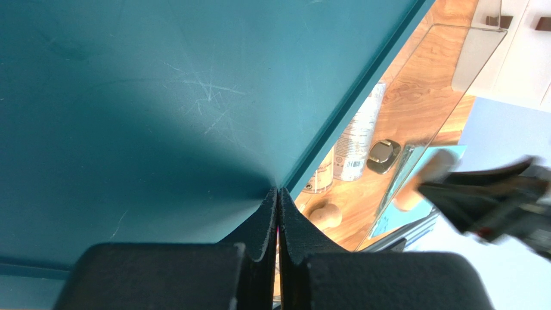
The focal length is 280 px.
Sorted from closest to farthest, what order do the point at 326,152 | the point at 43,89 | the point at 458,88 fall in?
the point at 43,89
the point at 326,152
the point at 458,88

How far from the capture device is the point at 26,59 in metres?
0.073

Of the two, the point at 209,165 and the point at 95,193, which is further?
the point at 209,165

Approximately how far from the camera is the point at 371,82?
0.526 feet

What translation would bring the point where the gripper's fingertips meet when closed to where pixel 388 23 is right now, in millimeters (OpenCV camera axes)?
(61, -93, 3)

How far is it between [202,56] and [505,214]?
0.349 meters

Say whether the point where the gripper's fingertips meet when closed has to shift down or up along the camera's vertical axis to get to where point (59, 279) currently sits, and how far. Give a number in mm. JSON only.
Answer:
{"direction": "down", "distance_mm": 25}

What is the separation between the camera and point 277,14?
111 mm

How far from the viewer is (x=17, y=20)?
0.070 metres

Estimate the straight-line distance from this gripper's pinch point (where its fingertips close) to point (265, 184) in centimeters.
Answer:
0.9

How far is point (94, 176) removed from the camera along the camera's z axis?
0.095m

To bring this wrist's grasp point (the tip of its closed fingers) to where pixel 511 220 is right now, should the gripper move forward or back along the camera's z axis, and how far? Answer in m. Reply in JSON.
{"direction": "forward", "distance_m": 0.145}

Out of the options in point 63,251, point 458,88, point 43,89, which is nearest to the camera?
point 43,89

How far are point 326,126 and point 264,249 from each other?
0.097 meters

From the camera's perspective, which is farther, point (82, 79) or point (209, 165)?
point (209, 165)

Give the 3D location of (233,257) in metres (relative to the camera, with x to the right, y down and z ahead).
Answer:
(-0.005, 0.012, 0.033)

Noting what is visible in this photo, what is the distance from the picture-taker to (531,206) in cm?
27.7

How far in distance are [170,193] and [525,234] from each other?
0.362 metres

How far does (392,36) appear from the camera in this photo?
0.159m

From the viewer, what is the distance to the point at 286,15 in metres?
0.114

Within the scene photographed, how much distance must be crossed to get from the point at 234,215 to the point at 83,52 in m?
0.093

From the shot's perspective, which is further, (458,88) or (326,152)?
(458,88)

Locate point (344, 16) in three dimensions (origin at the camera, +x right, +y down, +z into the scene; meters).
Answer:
(0.031, -0.067, 0.132)

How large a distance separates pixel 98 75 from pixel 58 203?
4.5 centimetres

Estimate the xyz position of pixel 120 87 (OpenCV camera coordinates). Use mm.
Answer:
(-51, -22, 88)

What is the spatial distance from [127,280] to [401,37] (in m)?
0.175

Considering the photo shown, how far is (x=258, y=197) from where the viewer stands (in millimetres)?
147
